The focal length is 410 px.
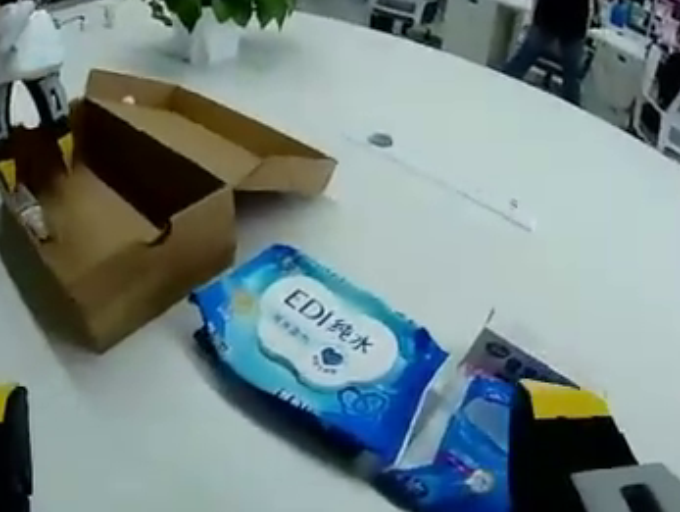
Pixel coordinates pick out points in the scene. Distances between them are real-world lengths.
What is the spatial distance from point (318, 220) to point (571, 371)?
0.304 m

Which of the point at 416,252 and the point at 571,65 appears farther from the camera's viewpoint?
the point at 571,65

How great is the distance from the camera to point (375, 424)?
249mm

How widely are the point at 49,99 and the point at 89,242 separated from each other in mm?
161

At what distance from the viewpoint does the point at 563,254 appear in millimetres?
452

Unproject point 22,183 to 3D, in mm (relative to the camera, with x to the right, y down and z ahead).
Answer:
(-390, -82, 395)

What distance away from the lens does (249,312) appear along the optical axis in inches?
11.73

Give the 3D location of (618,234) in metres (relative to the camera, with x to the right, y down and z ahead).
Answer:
(0.406, -0.017, 0.498)

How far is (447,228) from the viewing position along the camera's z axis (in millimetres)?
456

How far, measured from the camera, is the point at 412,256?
41.8 centimetres

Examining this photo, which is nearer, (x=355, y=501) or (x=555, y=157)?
(x=355, y=501)

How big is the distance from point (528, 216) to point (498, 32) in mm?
2901

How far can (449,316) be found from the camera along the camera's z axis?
36.8 centimetres

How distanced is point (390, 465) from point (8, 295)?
0.364 metres

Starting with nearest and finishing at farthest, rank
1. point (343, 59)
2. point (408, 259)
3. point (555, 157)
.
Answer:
point (408, 259)
point (555, 157)
point (343, 59)

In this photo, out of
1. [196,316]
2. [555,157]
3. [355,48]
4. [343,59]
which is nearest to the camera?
[196,316]

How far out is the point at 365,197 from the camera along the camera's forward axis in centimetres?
47.9

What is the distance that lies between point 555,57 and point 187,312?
286.0cm

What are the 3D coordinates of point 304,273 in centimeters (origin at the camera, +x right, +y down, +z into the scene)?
(-2.8, 1.4, 33.1)

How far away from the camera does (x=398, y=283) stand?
1.280ft

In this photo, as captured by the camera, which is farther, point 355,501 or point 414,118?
point 414,118

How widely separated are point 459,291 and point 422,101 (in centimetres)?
45.5

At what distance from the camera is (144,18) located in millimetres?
1063
